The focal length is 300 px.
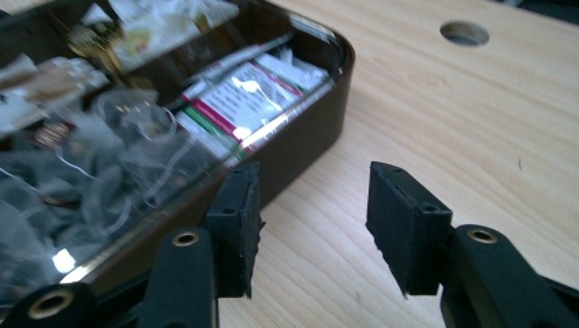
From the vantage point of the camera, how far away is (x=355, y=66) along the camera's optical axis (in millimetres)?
289

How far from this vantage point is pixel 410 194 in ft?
0.26

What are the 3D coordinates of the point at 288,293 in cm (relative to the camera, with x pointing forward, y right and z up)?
(17.1, 0.0, -7.5)

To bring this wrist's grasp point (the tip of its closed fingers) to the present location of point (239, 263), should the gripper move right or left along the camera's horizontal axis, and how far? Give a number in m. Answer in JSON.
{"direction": "left", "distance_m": 0.021}

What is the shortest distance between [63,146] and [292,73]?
0.14 meters

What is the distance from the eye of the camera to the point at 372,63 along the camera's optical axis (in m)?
0.29

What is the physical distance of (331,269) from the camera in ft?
0.58

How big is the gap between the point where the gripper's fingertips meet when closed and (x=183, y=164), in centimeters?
8.2

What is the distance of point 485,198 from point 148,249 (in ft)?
0.69

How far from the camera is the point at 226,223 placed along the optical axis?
0.234 ft

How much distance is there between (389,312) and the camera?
16.3 centimetres

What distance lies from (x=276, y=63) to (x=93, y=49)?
157 mm

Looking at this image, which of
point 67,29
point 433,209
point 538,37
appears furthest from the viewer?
point 538,37

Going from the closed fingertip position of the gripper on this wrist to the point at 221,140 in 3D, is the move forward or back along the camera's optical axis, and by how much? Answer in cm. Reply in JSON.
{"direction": "forward", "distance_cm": 6.5}

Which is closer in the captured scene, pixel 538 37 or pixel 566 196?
pixel 566 196

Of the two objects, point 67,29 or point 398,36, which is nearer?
point 67,29

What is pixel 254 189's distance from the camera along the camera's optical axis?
8.9 centimetres

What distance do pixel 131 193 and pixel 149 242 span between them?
41mm

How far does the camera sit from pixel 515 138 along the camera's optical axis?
232 mm

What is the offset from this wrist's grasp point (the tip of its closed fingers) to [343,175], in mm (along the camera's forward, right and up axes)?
(104, 31, -2)

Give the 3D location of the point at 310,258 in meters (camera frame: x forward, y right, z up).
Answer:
(0.182, 0.013, -0.058)

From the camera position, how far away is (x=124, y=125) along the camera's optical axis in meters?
0.17

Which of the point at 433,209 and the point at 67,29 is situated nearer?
the point at 433,209

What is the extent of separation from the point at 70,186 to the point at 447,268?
17.5 centimetres

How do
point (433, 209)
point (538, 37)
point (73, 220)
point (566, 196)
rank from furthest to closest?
1. point (538, 37)
2. point (566, 196)
3. point (73, 220)
4. point (433, 209)

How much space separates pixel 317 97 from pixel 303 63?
3.04 inches

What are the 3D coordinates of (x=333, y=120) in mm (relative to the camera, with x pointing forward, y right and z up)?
(206, 31, 30)
